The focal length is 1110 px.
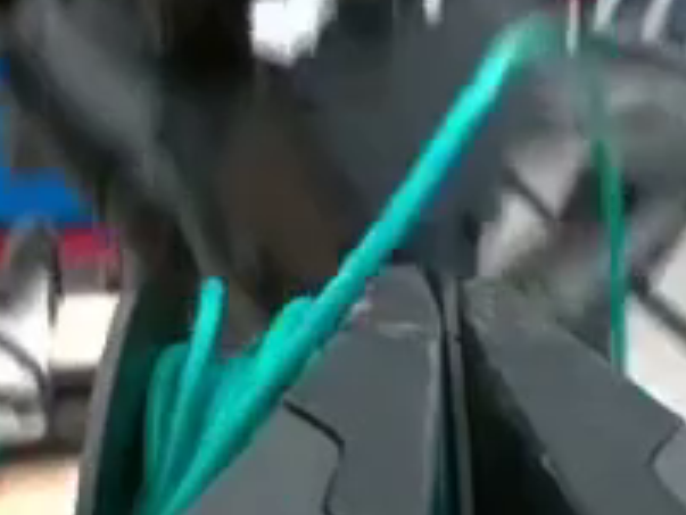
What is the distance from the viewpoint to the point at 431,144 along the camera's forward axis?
0.190m

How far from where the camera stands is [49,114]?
26.1 cm

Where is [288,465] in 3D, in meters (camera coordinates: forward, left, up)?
(0.068, 0.003, -0.012)

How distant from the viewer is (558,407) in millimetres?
77

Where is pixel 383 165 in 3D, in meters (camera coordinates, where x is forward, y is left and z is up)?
(0.192, -0.007, 0.016)

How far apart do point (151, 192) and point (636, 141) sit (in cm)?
10.9

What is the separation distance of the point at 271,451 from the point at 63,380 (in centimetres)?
56.4

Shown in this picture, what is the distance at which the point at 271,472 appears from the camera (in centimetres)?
6.7

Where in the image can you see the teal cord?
(319, 325)

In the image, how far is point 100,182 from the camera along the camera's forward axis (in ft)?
0.835

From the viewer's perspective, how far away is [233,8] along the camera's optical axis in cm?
23.0

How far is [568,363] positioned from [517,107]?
12.3cm

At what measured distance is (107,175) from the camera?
0.252 meters

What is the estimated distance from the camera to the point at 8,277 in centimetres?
69.7
